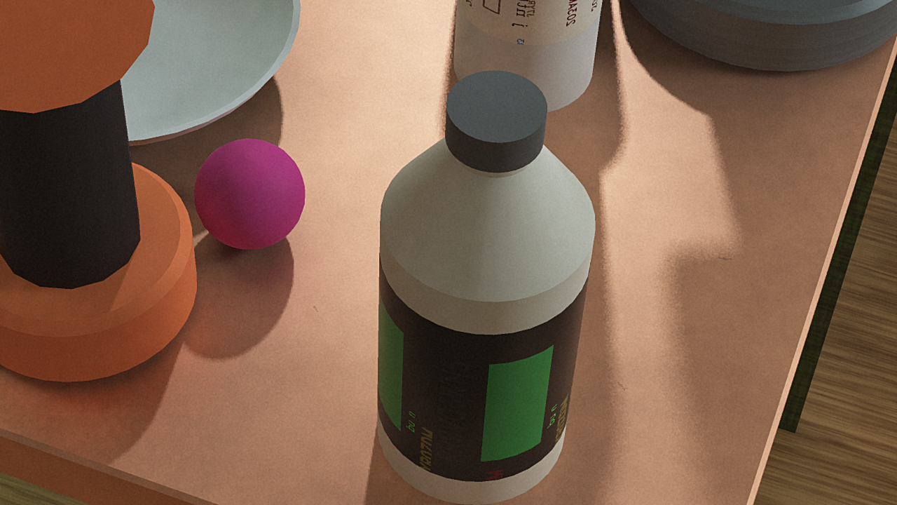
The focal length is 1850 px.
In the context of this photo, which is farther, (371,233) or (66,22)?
(371,233)

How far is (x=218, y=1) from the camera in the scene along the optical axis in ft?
2.640

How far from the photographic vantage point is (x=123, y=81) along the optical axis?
776 mm

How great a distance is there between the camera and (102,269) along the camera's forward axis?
0.663 metres

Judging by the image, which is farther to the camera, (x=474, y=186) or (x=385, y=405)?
(x=385, y=405)

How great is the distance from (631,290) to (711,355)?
42 millimetres

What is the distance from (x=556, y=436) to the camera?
0.648 metres

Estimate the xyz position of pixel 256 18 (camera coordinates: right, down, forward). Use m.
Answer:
(-0.082, -0.100, 0.791)

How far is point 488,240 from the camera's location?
559 mm

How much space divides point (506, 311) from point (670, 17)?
269 millimetres

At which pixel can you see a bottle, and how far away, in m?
(481, 298), 0.565 m

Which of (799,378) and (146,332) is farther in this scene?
(799,378)

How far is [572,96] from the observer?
2.561 ft

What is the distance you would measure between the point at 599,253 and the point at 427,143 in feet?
0.292

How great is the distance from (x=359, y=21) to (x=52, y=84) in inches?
10.10

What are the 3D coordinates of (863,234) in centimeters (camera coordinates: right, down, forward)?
(43.7, -1.9, 194.6)

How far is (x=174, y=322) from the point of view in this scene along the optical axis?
0.686 m

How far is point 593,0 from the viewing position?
745 mm
